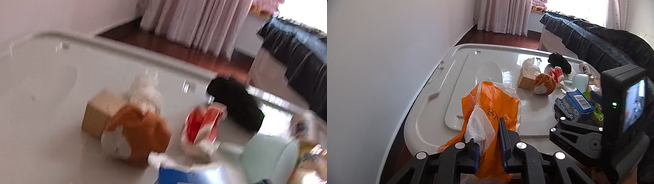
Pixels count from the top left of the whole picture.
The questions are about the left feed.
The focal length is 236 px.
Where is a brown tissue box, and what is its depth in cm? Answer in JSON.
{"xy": [100, 116], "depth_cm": 20.8}
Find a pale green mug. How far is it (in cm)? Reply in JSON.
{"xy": [268, 155], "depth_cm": 22.1}
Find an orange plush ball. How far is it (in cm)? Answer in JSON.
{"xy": [137, 134], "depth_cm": 18.4}
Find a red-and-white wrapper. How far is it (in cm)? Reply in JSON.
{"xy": [203, 125], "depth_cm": 24.4}
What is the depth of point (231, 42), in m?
1.828
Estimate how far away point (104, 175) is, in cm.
18.7
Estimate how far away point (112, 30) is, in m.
1.458
